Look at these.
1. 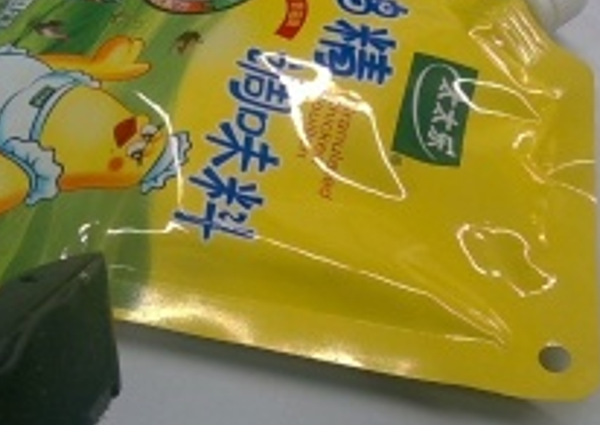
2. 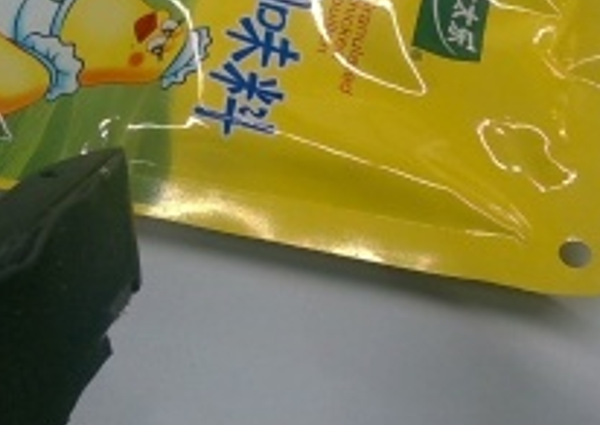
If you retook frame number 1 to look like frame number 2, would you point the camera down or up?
down

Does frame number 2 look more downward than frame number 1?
yes

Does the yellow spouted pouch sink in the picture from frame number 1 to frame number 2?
no

